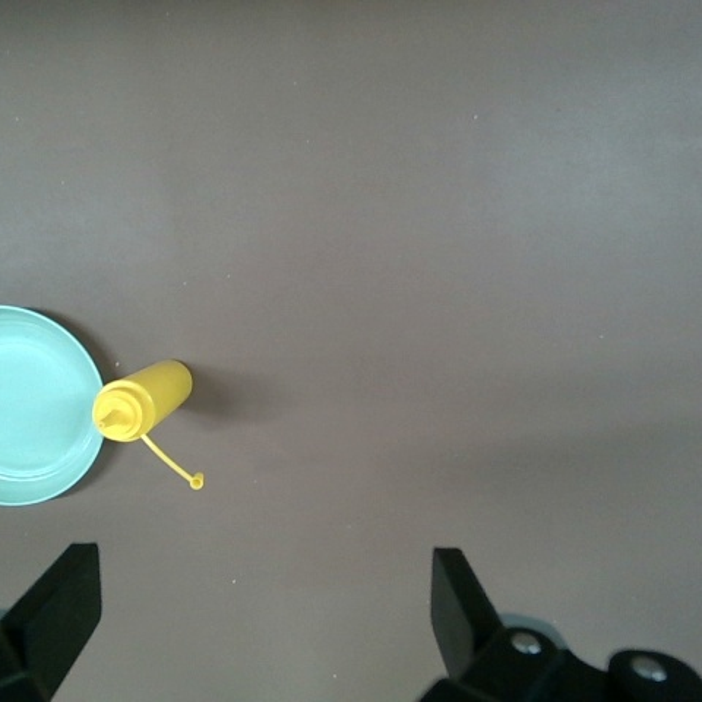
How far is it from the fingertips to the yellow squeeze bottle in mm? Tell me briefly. The Euclidean distance from the gripper fingertips to the yellow squeeze bottle is 277 millimeters.
